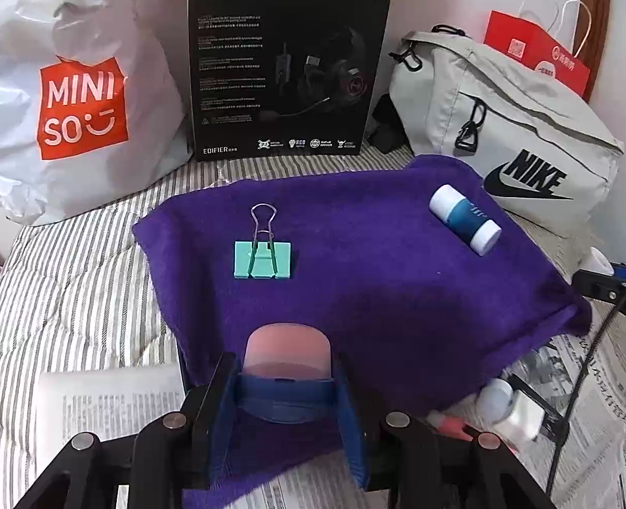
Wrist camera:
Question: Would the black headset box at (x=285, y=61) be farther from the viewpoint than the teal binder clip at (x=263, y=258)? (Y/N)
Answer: Y

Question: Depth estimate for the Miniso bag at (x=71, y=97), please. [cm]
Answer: 17

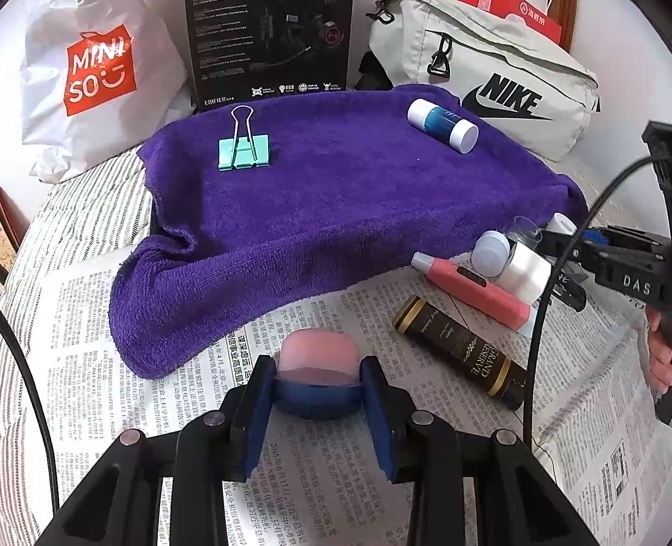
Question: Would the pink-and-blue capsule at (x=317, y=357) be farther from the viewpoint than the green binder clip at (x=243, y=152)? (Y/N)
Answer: N

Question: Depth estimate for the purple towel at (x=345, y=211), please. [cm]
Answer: 18

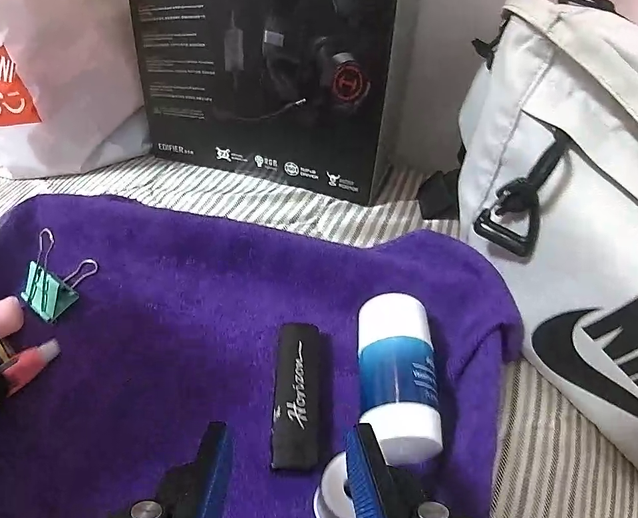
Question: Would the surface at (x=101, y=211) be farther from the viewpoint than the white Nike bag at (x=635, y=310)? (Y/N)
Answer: Y

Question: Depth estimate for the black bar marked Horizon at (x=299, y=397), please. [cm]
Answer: 18

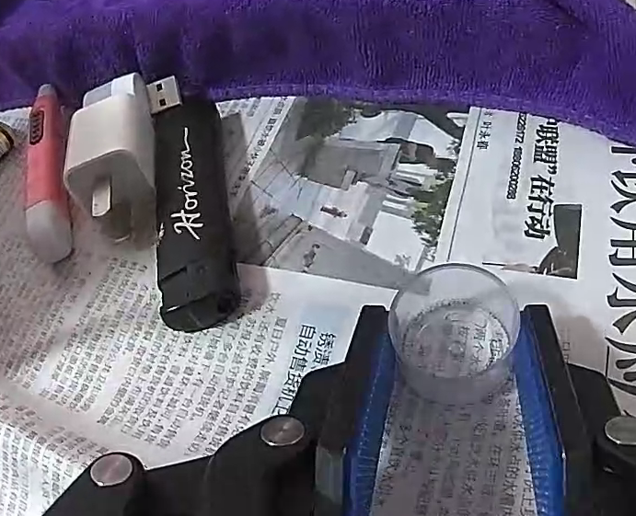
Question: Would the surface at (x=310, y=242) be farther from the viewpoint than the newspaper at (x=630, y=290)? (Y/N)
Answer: Y

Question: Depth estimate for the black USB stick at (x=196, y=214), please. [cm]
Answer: 15

